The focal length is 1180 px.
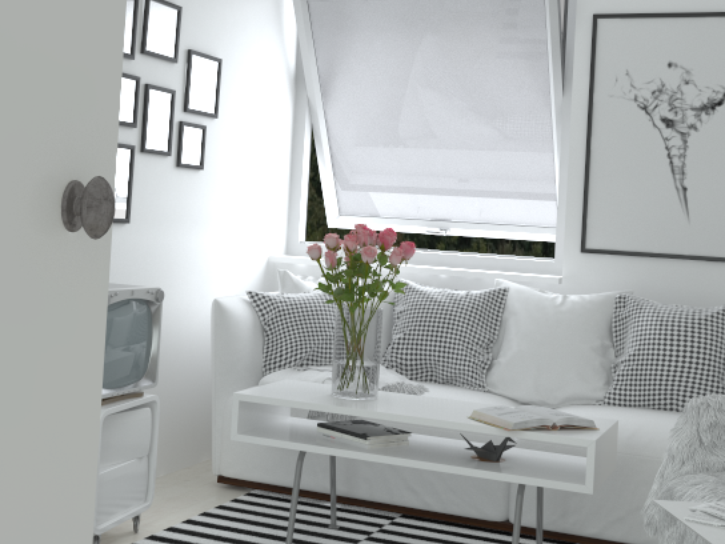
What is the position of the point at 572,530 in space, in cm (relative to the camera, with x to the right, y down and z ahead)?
(74, 91, 435)

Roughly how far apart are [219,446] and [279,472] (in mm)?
297

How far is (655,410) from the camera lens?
4.69 m

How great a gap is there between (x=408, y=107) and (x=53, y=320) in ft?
17.1

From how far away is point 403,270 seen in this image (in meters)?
5.61

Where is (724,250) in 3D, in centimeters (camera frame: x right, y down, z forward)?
(154, -10, 517)

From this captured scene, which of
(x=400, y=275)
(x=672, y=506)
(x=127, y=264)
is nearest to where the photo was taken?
(x=672, y=506)

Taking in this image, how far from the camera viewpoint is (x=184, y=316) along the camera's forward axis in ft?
16.7

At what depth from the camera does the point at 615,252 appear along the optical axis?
17.5 ft

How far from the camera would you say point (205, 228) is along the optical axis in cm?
520

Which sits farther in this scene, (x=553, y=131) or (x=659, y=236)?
(x=553, y=131)

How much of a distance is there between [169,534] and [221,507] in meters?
0.44

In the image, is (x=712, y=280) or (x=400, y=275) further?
(x=400, y=275)

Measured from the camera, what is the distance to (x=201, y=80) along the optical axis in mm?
5034

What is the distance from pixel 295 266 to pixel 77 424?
510 cm

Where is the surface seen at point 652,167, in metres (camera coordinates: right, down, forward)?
(1.27, -0.46, 5.27)

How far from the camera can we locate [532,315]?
197 inches

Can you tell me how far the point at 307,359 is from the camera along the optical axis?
508 cm

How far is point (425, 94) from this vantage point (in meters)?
5.80

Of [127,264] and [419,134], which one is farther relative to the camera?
[419,134]

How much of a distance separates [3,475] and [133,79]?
155 inches

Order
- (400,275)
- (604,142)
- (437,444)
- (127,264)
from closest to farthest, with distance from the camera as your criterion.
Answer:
1. (437,444)
2. (127,264)
3. (604,142)
4. (400,275)

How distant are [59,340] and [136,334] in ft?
10.7
